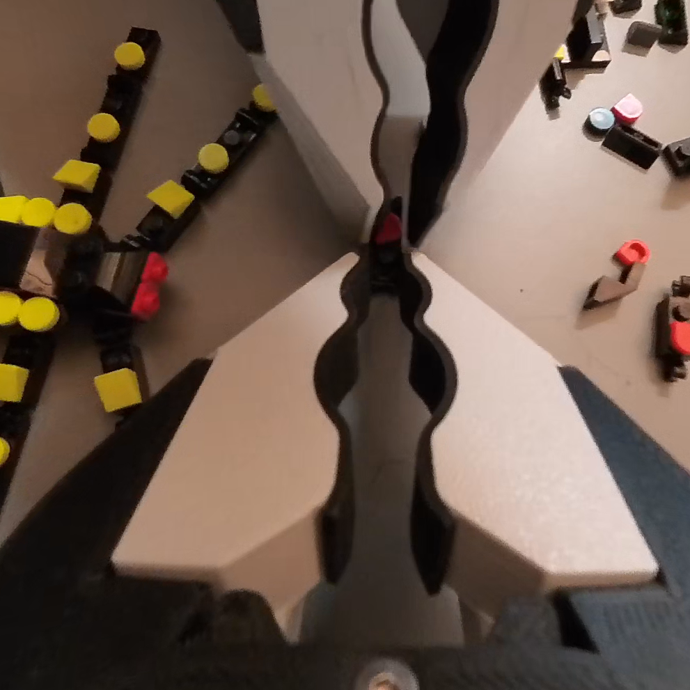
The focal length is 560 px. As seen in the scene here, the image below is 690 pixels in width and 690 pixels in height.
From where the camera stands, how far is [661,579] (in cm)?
6.3

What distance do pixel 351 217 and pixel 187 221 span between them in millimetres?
49

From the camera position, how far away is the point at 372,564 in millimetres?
141

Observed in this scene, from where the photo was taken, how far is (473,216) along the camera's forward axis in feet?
0.518

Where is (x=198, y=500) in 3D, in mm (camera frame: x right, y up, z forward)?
(-18, -19, 75)

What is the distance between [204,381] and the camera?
9.3cm

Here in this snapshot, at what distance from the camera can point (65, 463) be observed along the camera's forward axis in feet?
0.483

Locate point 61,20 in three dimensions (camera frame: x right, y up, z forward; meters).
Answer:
(-0.086, 0.100, 0.172)

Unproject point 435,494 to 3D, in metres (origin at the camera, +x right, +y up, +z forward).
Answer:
(0.012, -0.019, 0.074)

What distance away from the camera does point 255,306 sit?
0.505ft

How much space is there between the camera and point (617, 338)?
150 millimetres

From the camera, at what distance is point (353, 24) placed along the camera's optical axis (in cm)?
9.4

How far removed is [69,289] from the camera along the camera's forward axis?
0.131 metres
